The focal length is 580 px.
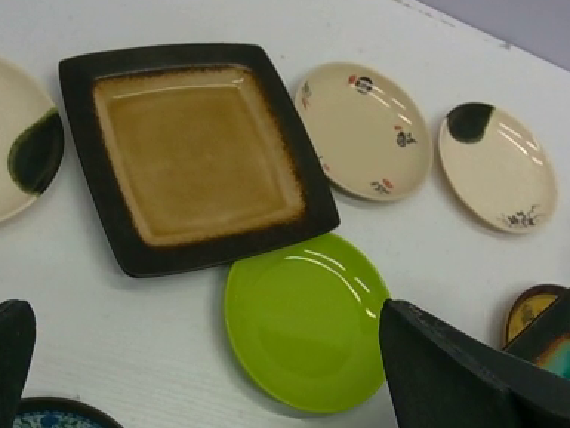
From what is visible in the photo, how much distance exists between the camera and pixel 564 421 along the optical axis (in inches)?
2.83

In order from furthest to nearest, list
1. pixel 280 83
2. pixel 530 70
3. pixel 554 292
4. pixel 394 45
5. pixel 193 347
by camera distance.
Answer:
1. pixel 530 70
2. pixel 394 45
3. pixel 554 292
4. pixel 280 83
5. pixel 193 347

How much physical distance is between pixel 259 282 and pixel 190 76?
0.187 m

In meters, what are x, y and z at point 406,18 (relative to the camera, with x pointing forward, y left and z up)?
(0.674, -0.134, 0.217)

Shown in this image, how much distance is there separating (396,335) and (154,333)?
297 mm

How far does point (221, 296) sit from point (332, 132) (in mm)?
203

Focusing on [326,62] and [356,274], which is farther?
[326,62]

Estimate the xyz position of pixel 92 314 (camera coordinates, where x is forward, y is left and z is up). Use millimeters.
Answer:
(390, 135, -70)

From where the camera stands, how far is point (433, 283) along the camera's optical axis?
0.531m

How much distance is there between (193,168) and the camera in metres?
0.469

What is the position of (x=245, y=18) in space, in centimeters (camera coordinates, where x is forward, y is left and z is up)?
(57.1, 4.0, 18.9)

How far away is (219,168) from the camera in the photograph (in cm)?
48.0

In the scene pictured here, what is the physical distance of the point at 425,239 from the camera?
0.549m

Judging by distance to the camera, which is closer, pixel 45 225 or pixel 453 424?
pixel 453 424

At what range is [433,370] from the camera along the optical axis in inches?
4.45

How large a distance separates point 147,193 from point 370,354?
21.9 cm

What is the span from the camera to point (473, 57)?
696mm

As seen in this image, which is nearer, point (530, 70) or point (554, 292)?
point (554, 292)

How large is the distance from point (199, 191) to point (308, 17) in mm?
254

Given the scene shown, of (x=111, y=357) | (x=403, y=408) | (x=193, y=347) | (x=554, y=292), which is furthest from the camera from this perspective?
(x=554, y=292)

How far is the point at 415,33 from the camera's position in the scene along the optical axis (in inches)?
26.40

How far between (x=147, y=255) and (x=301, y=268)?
0.131 meters

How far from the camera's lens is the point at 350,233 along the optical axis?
51.5 cm
